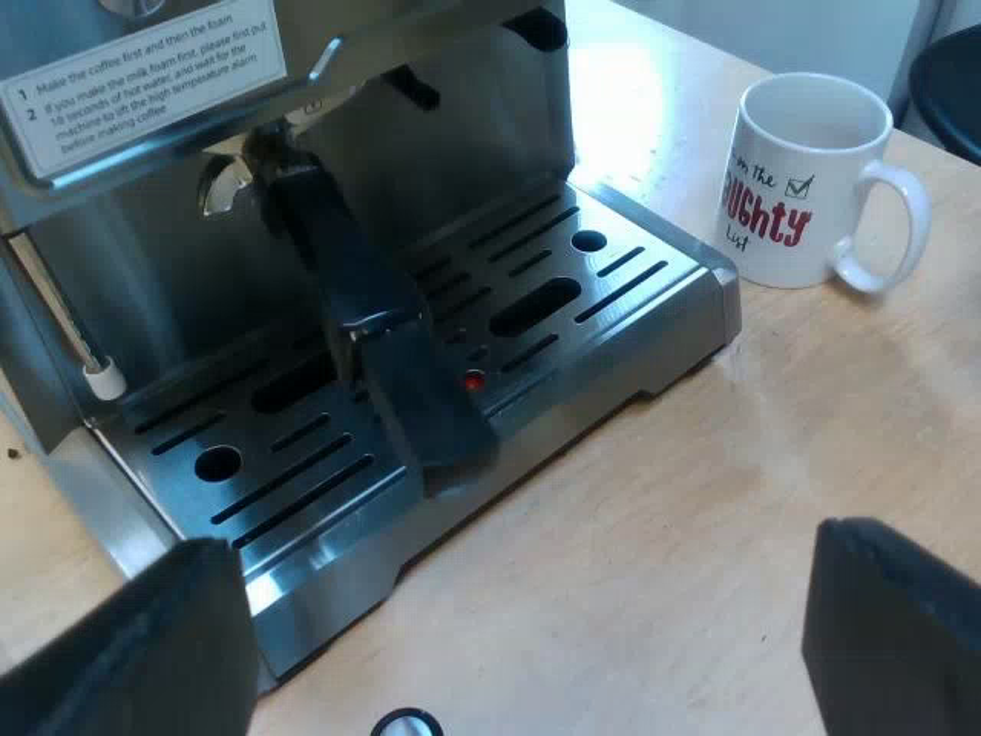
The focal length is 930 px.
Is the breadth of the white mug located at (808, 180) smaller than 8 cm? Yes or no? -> no
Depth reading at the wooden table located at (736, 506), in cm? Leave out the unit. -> 44.3
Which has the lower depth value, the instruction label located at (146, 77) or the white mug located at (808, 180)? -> instruction label
